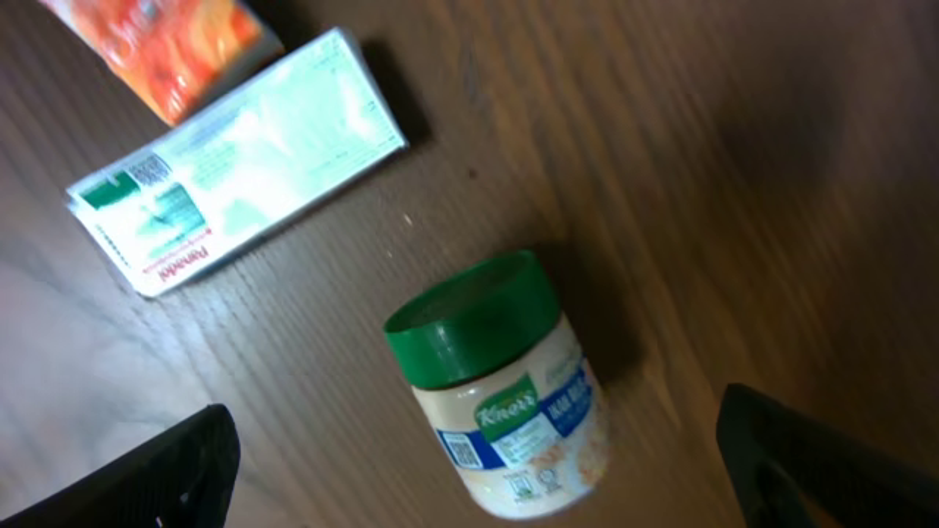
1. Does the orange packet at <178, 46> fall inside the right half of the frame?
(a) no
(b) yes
(a) no
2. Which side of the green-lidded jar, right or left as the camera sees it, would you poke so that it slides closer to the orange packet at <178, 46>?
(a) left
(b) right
(b) right
